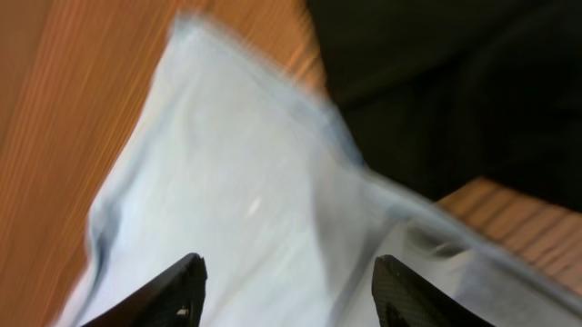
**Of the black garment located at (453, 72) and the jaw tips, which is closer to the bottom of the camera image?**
The jaw tips

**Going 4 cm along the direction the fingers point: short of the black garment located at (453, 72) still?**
Yes

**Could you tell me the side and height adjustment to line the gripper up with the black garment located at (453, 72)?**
Right by 8.2 cm, up by 5.1 cm

